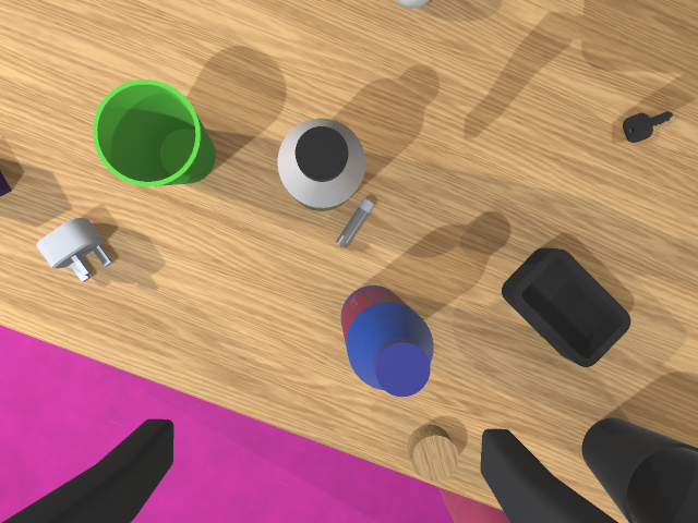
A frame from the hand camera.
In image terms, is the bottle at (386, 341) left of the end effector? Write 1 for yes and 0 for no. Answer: 0
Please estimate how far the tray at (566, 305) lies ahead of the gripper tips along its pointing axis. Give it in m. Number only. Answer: 0.302
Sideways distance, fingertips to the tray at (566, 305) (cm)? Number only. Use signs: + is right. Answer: +20.1
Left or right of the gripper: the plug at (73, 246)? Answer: left
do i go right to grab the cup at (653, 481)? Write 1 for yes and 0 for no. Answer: 1
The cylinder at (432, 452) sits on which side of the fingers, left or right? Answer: right
